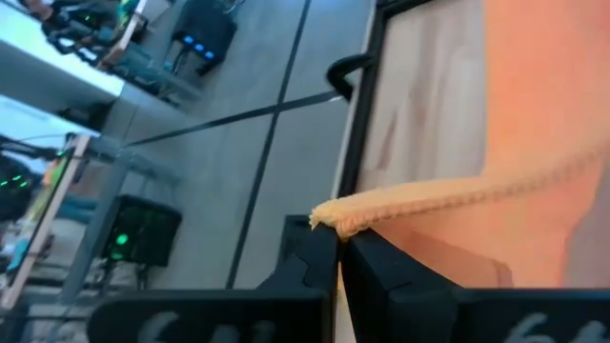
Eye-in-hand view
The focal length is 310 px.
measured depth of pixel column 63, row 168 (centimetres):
224
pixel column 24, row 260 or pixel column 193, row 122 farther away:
pixel column 193, row 122
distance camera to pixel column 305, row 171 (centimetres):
180
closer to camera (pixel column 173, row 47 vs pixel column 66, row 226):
pixel column 66, row 226
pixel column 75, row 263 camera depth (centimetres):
225
